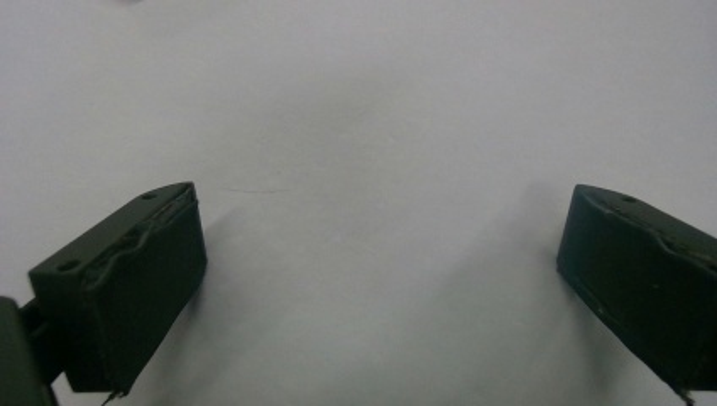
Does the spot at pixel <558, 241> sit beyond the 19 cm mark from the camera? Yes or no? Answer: No.
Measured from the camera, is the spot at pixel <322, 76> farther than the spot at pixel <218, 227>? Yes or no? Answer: Yes.
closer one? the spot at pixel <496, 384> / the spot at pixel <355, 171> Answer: The spot at pixel <496, 384>.
